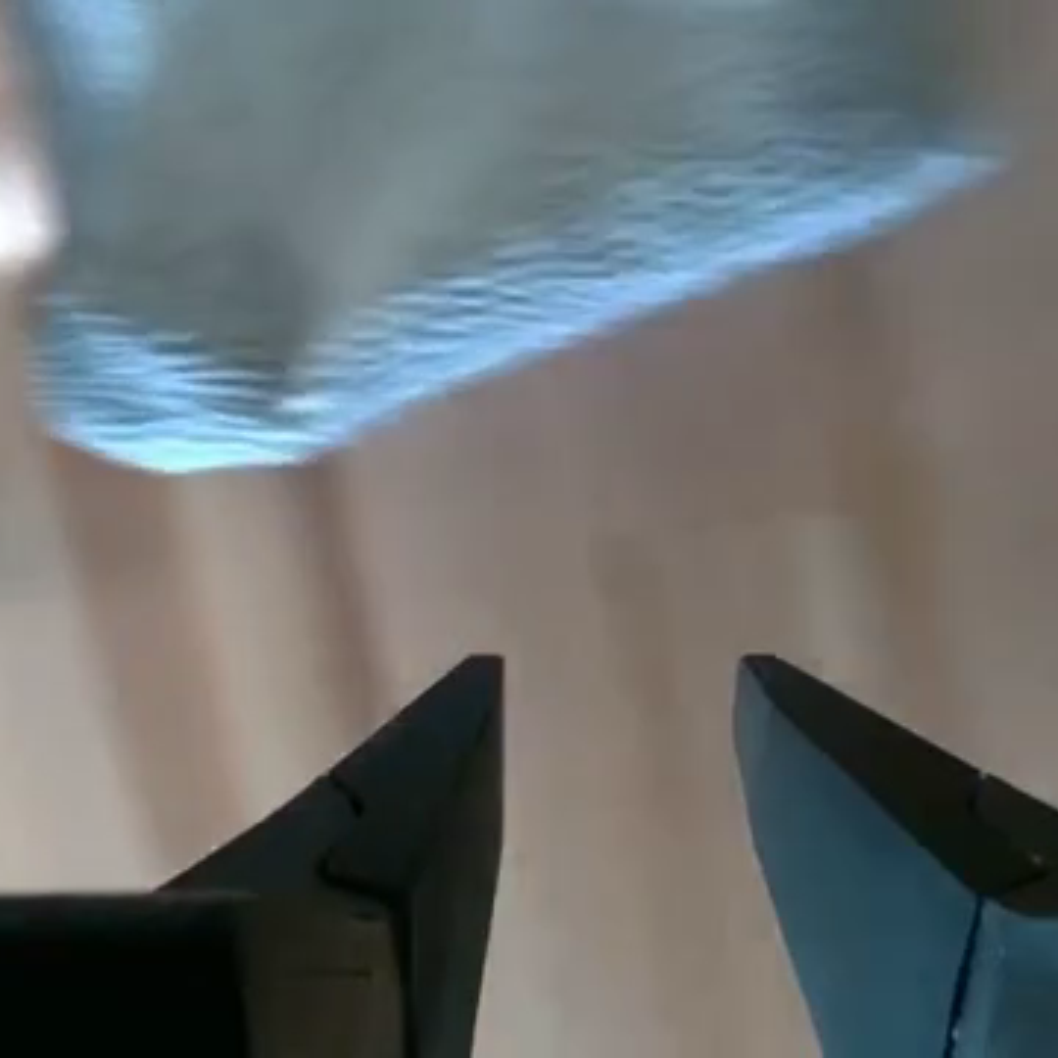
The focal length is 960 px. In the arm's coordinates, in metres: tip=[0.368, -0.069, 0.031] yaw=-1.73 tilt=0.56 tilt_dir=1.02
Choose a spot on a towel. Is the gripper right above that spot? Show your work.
Towel: at (454, 204)
Going straight down, the gripper lands at: (746, 633)
Offset right in the picture ≈ -0.048 m
Offset up in the picture ≈ 0.065 m
Picture right, in the arm's axes = (cos(yaw), sin(yaw)) = (cos(-1.73), sin(-1.73)) = (-0.159, -0.987)
Picture up, in the arm's axes = (-sin(yaw), cos(yaw)) = (0.987, -0.159)
Move = offset right · picture right + offset up · picture up = -0.048 · (-0.159, -0.987) + 0.065 · (0.987, -0.159) = (0.072, 0.037) m
Target = tip + move = (0.368, -0.069) + (0.072, 0.037) = (0.440, -0.032) m
Distance to move = √(0.072² + 0.037²) = 0.081 m
Lined up (within 0.02 m)? 0.081 ≥ 0.02, so no
